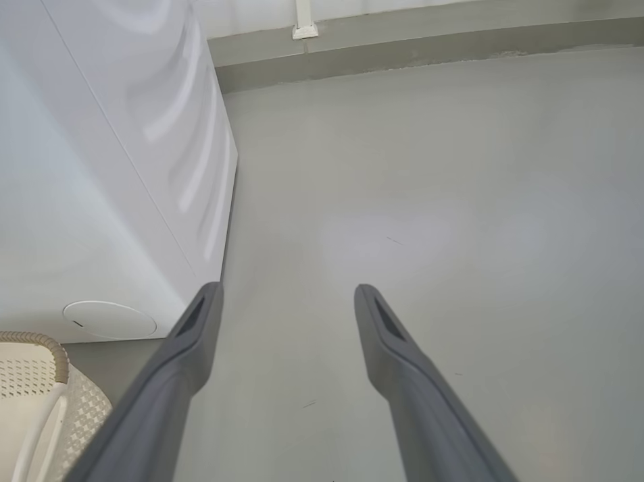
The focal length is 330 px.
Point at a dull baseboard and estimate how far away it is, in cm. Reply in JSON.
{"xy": [453, 42], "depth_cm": 78.1}
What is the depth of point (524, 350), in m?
0.366
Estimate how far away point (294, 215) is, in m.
0.570
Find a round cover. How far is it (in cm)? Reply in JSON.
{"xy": [109, 319], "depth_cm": 40.1}
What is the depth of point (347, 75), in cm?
84.0
